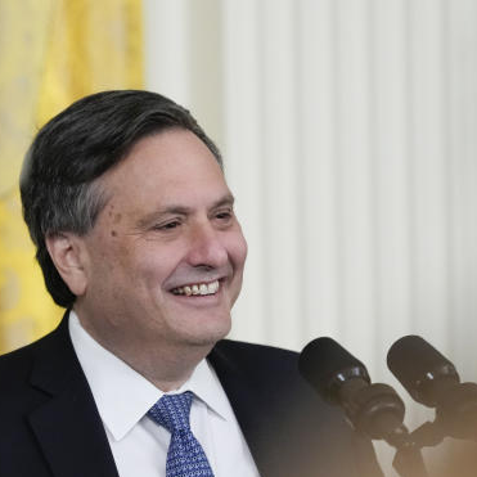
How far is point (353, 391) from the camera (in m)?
4.928
